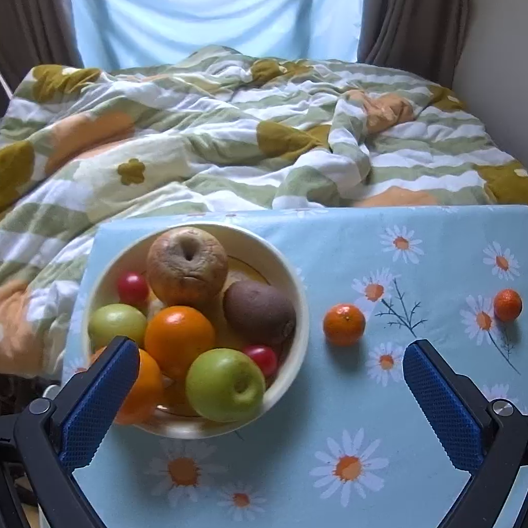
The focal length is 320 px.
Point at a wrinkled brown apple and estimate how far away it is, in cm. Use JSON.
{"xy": [187, 265], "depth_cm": 24.2}
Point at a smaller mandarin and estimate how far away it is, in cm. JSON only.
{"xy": [507, 304], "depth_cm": 26.1}
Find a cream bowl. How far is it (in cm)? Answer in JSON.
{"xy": [302, 316], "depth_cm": 25.0}
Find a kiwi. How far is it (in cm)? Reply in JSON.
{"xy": [258, 310], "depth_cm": 24.5}
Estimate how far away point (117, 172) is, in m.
0.625
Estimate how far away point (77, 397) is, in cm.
6.8
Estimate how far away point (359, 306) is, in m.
0.294
